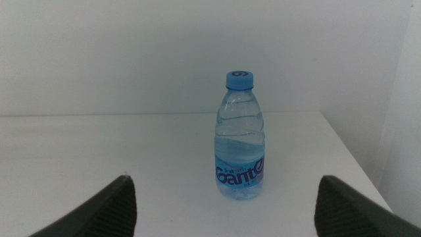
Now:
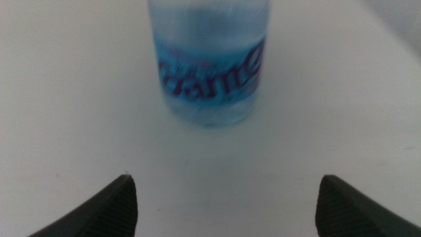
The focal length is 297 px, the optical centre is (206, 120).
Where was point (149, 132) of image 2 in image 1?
[209, 201]
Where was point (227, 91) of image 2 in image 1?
[247, 181]
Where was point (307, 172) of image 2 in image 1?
[287, 220]
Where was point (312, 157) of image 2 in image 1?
[290, 214]
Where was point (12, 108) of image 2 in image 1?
[141, 189]
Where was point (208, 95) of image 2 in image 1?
[238, 183]
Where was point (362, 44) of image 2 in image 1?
[327, 157]
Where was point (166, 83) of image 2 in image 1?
[219, 177]
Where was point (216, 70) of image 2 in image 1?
[242, 170]
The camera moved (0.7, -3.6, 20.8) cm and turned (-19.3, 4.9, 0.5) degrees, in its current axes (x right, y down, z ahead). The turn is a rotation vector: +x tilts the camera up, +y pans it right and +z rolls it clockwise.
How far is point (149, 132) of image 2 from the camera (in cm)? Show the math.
Same point in image 1: (209, 201)
Lens distortion: small
Corrected for the turn = (209, 201) rotated by (19.3, -4.9, -0.5) degrees = (184, 99)
Parallax in x = 184 - 149 = 35 px
Pixels from centre = 184 - 206 = -22 px
Depth = (focal length * move right - pixels from centre * move ahead) / parallax = (297 * 0.7 - (-22) * 20.8) / 35 = (207.9 - (-457.6)) / 35 = 665.5 / 35 = 19.0 cm
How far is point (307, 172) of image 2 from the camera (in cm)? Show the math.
Same point in image 1: (287, 220)
Lens distortion: small
Corrected for the turn = (287, 220) rotated by (19.3, -4.9, -0.5) degrees = (257, 115)
Parallax in y = 115 - 172 = -57 px
Pixels from centre = 115 - 120 = -5 px
Depth = (focal length * move down - pixels from centre * move ahead) / parallax = (297 * (-3.6) - (-5) * 20.8) / (-57) = (-1069.2 - (-104)) / (-57) = -965.2 / (-57) = 16.9 cm
